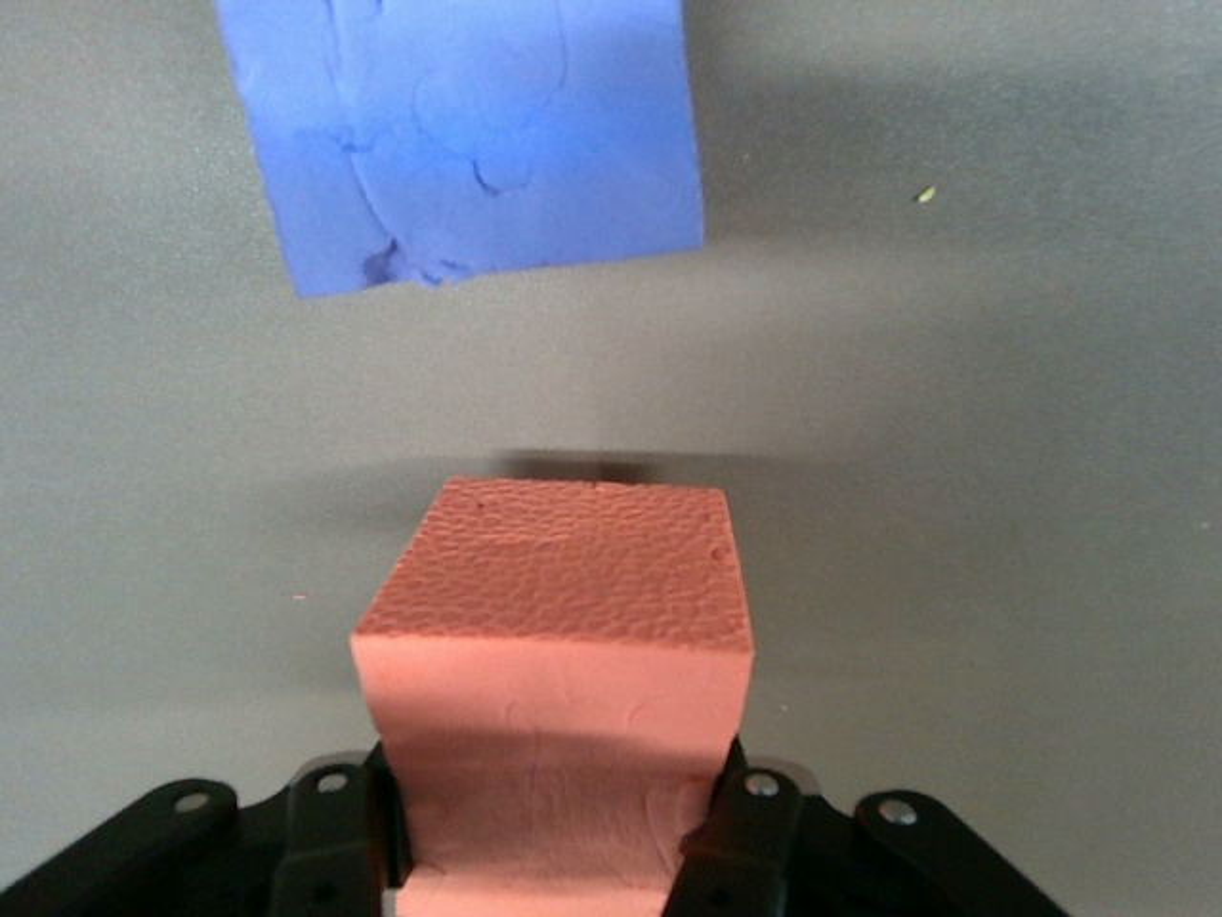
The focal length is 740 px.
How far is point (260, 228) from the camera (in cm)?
16.4
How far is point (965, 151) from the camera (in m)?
0.152
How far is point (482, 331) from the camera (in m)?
0.171
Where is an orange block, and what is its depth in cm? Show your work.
Position in the image: (554, 640)
Endpoints: (367, 698), (743, 698)
Span in pixels = 743 - 367 = 376 px
True span ~ 5.7 cm
Distance from the camera = focal length * true span / span in pixels = 740 * 5.7 / 376 = 11.2 cm
